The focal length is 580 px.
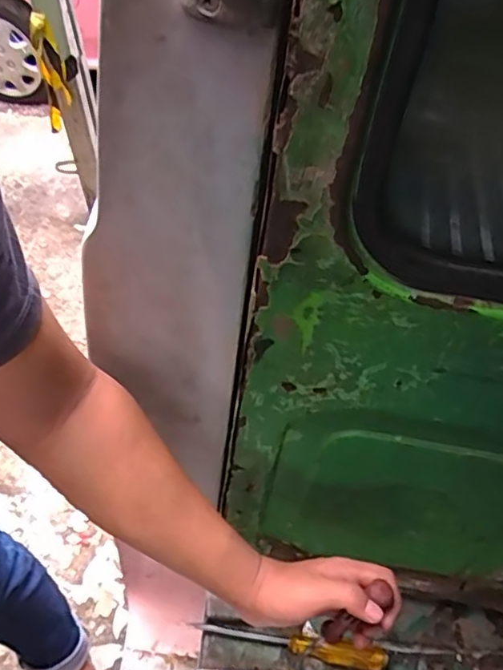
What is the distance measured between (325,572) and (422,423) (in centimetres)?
14.4

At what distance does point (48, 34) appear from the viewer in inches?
55.19

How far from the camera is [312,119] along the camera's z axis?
30.7 cm

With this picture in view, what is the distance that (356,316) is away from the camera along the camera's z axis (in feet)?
1.312

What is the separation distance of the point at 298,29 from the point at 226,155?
0.345ft

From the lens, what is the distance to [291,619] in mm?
456

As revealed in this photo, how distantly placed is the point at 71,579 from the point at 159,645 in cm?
39.3

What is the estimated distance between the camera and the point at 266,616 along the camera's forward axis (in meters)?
0.462

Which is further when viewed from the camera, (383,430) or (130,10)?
(383,430)

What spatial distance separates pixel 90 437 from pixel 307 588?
0.205m

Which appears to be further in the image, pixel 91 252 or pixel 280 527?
pixel 280 527

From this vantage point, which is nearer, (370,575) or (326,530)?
(370,575)

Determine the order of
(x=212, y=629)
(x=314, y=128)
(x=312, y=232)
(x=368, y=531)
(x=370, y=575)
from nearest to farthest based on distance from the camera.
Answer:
(x=314, y=128)
(x=312, y=232)
(x=370, y=575)
(x=368, y=531)
(x=212, y=629)

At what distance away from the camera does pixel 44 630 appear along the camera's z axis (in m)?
0.831

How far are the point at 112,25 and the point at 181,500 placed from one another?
1.075 feet

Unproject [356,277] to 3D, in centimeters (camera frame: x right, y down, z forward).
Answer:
(6.9, -3.7, 37.7)

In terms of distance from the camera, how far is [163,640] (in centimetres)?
85.0

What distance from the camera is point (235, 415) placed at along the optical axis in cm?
50.7

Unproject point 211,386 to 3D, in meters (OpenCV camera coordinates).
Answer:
(-0.037, 0.047, 0.529)

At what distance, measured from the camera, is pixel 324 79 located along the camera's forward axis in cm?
29.1

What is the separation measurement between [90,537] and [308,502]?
779mm

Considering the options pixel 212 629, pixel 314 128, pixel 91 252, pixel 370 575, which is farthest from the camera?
pixel 212 629

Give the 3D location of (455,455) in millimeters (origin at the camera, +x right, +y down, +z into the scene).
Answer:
(176, 104, 503)
